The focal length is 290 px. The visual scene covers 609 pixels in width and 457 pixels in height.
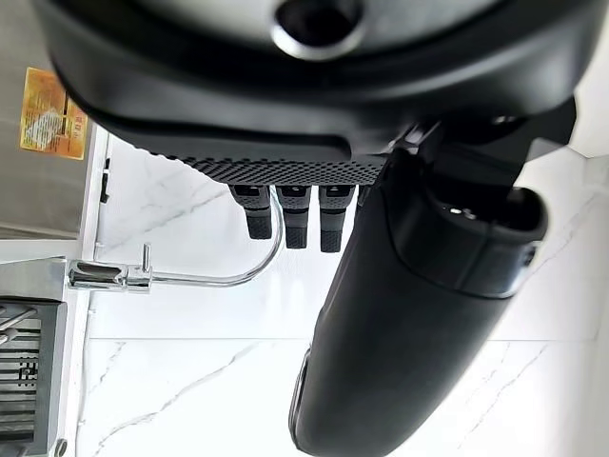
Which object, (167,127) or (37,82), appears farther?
(37,82)

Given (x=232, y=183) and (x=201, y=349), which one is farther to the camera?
(x=201, y=349)

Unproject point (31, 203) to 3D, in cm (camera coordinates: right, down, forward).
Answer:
(-38.8, -5.1, 39.0)

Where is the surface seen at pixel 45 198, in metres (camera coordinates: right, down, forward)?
(-0.377, -0.058, 0.397)

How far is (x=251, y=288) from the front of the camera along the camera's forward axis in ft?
2.083

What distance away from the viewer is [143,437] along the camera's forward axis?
555 millimetres

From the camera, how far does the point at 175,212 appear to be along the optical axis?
1.841 feet

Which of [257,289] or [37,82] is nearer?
[37,82]

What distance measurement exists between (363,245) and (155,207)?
22.74 inches

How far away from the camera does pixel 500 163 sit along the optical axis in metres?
0.053

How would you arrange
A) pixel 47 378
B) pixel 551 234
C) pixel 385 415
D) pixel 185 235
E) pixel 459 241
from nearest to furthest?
pixel 459 241, pixel 385 415, pixel 47 378, pixel 185 235, pixel 551 234

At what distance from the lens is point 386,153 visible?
68 mm

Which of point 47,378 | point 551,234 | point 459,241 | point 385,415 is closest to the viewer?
point 459,241

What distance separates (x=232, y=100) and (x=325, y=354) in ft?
0.218

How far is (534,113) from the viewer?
0.165 feet

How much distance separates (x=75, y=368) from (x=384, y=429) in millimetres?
602

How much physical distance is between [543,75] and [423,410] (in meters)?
0.079

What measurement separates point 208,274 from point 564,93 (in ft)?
2.026

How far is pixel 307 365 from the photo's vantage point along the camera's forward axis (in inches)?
3.63

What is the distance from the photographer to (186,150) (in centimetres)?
6.9

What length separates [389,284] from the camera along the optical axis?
64mm

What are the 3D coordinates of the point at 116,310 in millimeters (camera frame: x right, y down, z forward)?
(-366, 127, 526)

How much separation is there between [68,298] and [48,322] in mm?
37
